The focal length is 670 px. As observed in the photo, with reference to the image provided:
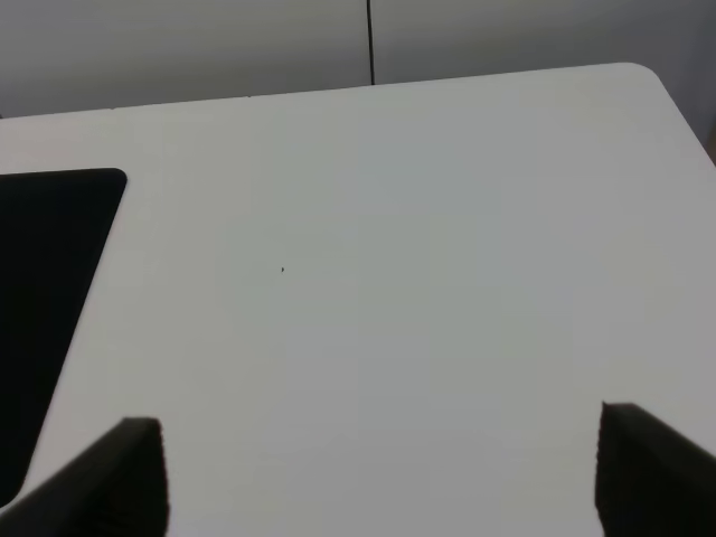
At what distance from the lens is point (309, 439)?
0.415 metres

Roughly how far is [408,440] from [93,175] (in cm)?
37.8

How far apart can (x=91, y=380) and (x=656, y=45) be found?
2.078 feet

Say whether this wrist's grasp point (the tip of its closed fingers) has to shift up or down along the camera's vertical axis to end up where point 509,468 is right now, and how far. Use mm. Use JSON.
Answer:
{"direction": "down", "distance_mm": 82}

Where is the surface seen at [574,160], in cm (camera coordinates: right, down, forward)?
(18.1, -9.3, 56.0)

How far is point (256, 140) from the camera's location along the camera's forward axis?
0.619m

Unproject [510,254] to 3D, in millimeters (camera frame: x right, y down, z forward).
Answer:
(114, -14, 499)

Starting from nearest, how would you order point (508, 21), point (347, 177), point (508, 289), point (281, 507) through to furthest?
point (281, 507)
point (508, 289)
point (347, 177)
point (508, 21)

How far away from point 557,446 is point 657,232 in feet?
0.645

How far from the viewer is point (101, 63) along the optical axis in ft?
2.351

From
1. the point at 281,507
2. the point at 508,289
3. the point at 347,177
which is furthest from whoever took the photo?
the point at 347,177

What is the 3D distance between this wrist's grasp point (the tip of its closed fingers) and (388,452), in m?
0.295

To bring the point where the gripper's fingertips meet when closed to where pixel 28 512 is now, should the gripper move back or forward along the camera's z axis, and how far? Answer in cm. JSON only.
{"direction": "back", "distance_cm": 3.2}

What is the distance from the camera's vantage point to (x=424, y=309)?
1.552 ft

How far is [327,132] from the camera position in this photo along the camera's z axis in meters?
0.618

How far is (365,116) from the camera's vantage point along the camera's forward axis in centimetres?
62.8

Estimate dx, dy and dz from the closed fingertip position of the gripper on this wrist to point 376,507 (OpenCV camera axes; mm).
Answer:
(7, 102, 263)

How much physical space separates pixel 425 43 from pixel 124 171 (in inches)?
13.00

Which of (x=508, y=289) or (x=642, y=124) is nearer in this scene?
(x=508, y=289)

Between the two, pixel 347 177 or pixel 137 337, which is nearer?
pixel 137 337

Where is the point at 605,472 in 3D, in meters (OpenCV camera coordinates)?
(0.042, 0.034, 0.115)

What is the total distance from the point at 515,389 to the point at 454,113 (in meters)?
0.293

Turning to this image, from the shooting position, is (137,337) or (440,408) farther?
(137,337)

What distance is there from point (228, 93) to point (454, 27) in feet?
0.825

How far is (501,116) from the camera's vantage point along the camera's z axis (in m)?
0.609

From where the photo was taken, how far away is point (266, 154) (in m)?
0.603

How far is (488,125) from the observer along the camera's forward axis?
1.976 feet
